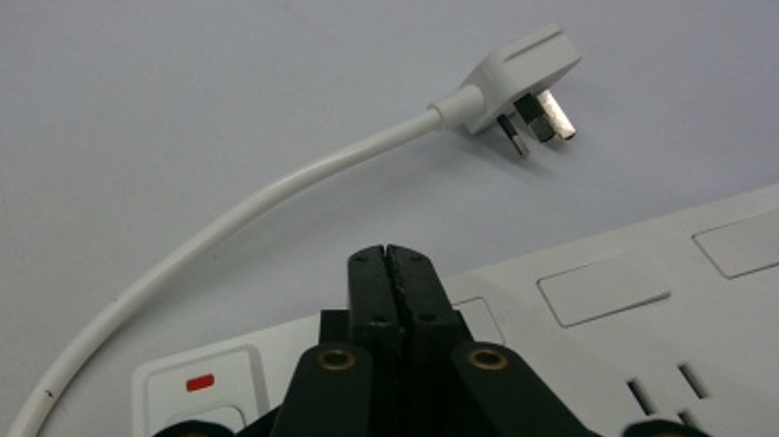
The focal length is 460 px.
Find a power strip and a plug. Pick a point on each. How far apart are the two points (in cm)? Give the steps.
Power strip: at (644, 312), depth ≈ 11.1 cm
Plug: at (512, 79), depth ≈ 14.7 cm
Gap in the image plane ≈ 7.3 cm
Depth gap = 14.7 − 11.1 = 3.6 cm
Straight-line distance = √(gap in the image plane² + depth gap²) = √(7.3² + 3.6²) = 8.1 cm
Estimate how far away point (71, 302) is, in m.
0.155
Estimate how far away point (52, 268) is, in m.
0.164
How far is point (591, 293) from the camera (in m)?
0.115
